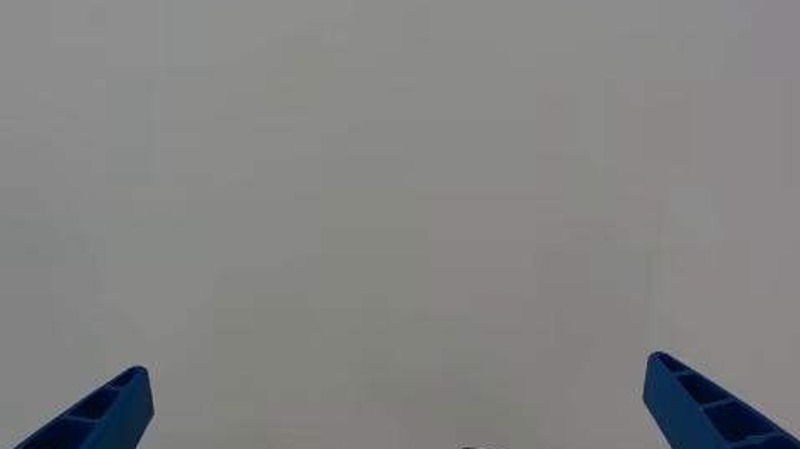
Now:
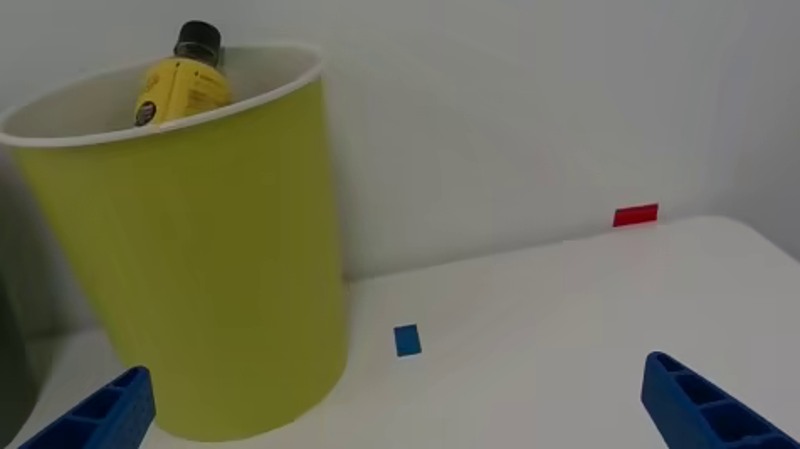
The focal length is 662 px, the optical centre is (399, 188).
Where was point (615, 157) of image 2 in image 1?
out of view
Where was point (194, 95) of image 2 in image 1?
out of view
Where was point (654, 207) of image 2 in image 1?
out of view
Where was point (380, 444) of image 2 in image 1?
out of view
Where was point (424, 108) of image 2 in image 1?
out of view
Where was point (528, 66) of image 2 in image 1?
out of view
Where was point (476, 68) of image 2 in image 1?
out of view
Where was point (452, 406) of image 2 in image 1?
out of view
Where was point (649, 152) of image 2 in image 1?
out of view
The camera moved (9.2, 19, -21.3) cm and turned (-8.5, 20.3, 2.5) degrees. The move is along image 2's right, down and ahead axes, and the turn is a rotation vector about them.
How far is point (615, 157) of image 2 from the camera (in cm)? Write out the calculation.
In image 1: out of view, so can't triangulate
Depth ~ 60.6 cm
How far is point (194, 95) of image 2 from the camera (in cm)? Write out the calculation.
In image 1: out of view, so can't triangulate
Depth ~ 44.4 cm
